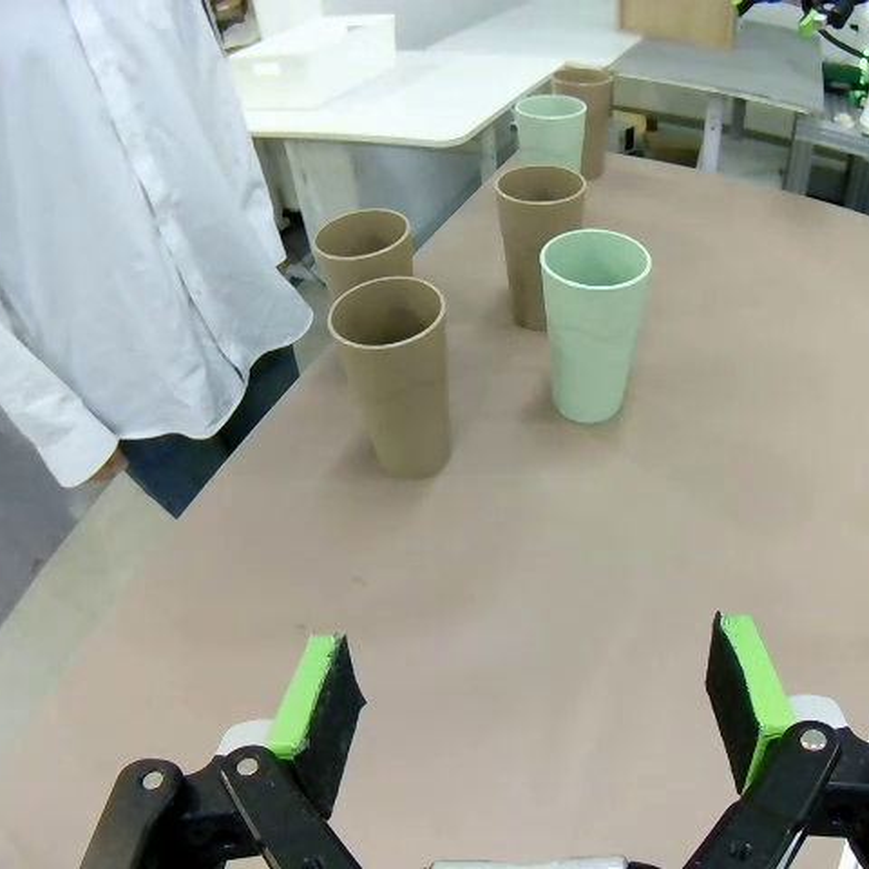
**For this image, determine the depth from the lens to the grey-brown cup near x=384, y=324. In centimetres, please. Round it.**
52 cm or so.

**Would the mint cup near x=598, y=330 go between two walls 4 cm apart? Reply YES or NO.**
NO

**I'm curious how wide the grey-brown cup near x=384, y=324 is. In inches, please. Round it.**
Approximately 3 in.

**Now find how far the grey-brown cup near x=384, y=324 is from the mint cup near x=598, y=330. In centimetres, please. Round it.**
They're about 17 cm apart.

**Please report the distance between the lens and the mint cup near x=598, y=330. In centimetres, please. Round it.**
I'd say 51 cm.

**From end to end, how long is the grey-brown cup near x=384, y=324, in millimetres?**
Estimated 169 mm.

